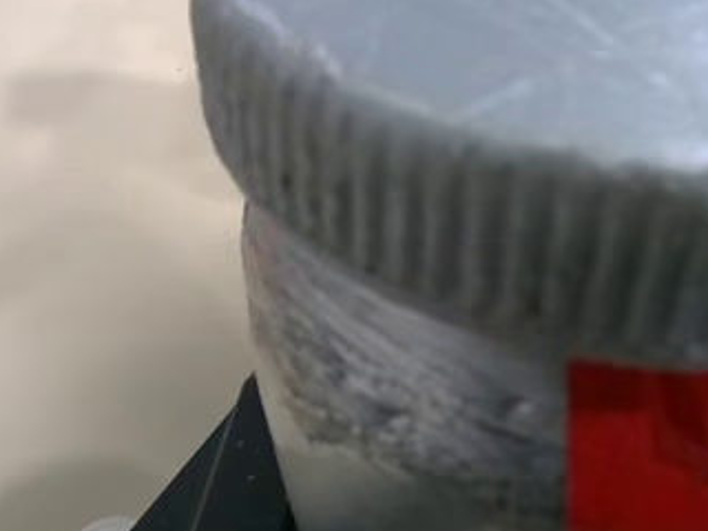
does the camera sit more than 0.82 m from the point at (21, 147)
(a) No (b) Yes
a
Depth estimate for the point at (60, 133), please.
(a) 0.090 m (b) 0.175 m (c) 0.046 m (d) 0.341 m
d
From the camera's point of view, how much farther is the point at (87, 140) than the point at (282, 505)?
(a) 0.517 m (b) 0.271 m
b
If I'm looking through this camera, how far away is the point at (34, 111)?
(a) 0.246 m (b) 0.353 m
b
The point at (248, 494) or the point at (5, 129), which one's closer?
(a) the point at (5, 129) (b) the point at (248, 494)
b
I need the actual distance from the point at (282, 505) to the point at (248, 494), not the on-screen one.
0.003 m.
